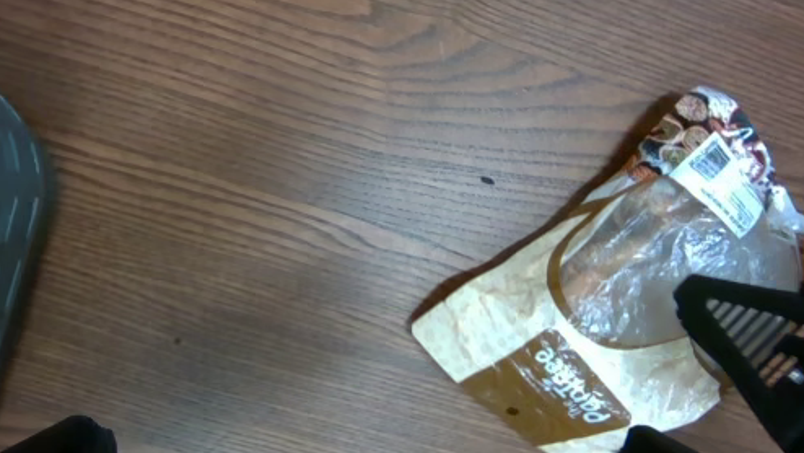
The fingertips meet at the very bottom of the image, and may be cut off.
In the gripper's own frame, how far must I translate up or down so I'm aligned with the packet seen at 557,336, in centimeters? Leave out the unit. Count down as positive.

8.7

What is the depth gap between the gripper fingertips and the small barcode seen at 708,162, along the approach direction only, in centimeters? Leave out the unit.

21.2

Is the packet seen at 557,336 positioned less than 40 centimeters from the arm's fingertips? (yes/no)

yes

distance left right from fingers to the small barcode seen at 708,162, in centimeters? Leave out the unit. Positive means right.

19.0

